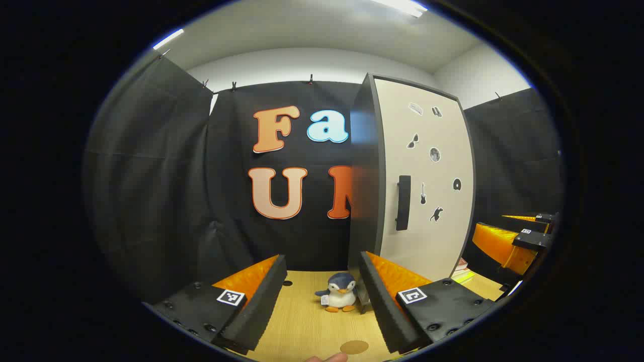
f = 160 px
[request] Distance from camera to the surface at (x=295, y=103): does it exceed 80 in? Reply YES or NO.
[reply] NO
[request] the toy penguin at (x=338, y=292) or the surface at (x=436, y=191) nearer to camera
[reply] the surface at (x=436, y=191)
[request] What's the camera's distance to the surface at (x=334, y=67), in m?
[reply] about 0.884 m
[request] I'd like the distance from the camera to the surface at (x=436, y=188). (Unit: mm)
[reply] about 345 mm
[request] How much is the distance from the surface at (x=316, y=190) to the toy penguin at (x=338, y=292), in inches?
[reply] about 21.1 in
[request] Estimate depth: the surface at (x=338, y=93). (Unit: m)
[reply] about 0.861 m
